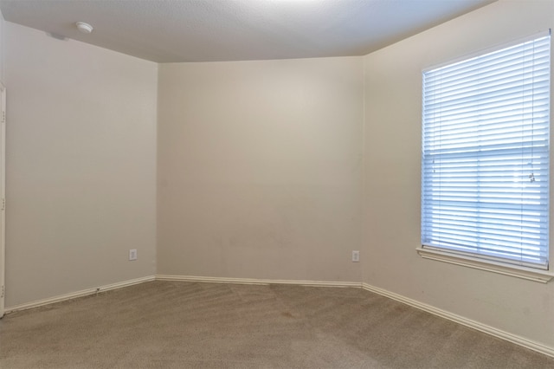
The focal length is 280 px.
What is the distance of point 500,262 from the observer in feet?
6.79

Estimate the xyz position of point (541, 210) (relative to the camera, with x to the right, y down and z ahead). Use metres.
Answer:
(1.80, 0.18, 1.89)

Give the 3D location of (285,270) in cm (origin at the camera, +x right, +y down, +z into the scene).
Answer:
(9, 97, 314)

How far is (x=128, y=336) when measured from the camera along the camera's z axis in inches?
80.8

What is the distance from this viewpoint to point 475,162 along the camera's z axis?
2.21 metres

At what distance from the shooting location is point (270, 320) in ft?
7.52

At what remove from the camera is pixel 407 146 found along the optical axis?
266cm

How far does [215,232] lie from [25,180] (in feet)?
5.88

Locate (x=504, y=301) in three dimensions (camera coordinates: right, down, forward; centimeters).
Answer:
(169, 86, 206)

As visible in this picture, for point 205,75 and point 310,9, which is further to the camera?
point 205,75

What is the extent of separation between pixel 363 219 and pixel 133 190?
2554 mm

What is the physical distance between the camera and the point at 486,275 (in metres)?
2.15

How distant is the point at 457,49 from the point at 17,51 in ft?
12.4

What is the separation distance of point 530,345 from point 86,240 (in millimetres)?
3834

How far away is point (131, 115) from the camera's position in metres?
3.06

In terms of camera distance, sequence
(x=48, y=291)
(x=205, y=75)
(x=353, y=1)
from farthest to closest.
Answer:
(x=205, y=75)
(x=48, y=291)
(x=353, y=1)

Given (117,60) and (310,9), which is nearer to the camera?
(310,9)

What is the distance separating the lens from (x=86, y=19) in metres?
2.32

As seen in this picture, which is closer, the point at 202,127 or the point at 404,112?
the point at 404,112

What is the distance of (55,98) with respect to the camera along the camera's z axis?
103 inches

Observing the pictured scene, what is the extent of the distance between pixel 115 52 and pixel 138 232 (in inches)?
77.0

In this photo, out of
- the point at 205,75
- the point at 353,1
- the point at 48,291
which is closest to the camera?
the point at 353,1

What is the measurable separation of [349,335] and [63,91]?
3333 mm
